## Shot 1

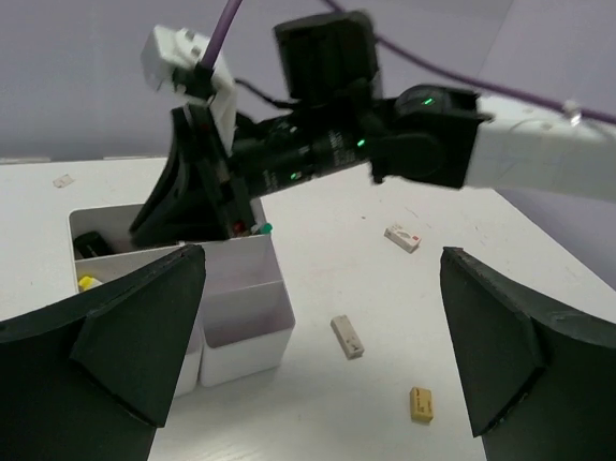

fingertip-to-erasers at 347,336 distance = 39.5 centimeters
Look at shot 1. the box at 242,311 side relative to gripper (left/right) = left
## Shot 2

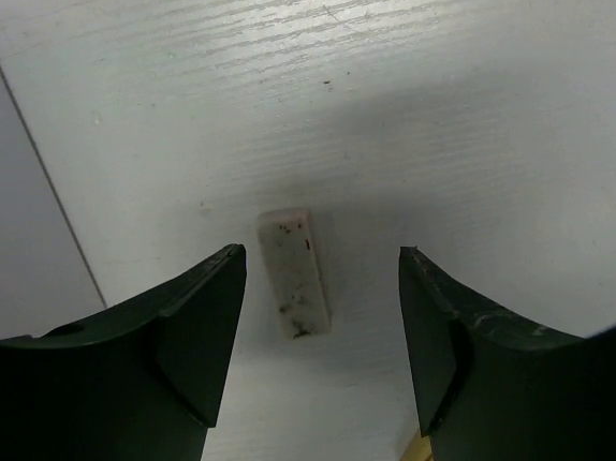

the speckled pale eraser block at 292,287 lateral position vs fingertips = left 1.2 centimeters
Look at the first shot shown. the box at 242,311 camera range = 45.1 centimeters
